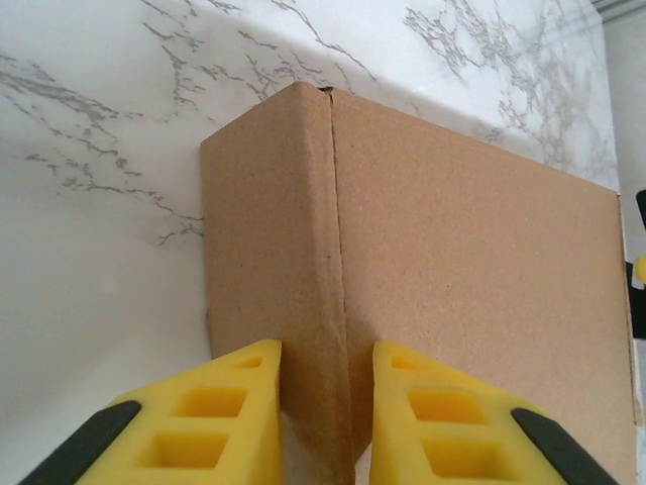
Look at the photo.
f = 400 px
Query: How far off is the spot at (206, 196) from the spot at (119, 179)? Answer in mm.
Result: 24 mm.
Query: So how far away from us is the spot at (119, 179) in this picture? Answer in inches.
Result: 4.1 in.
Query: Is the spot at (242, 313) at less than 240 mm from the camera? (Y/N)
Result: Y.
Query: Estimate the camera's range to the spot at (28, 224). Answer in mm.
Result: 89 mm.
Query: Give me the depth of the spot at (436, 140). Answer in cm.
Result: 12.4 cm.
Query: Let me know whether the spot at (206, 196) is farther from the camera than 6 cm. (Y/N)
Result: Y.
